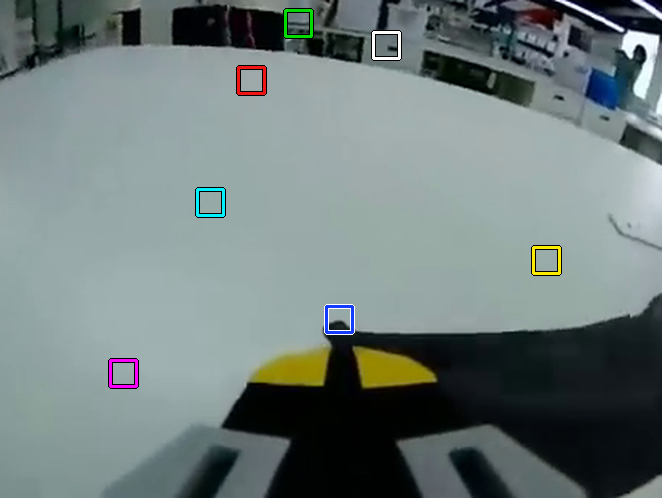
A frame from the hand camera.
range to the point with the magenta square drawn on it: 14.4cm
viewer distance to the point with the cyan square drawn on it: 26.6cm
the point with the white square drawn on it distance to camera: 185.2cm
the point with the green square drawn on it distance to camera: 197.7cm
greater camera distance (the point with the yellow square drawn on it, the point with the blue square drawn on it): The point with the yellow square drawn on it
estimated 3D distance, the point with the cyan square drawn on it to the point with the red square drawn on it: 43.4cm
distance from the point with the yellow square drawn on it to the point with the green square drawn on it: 237.9cm
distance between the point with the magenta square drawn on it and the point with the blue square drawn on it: 12.6cm
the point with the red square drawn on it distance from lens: 58.7cm
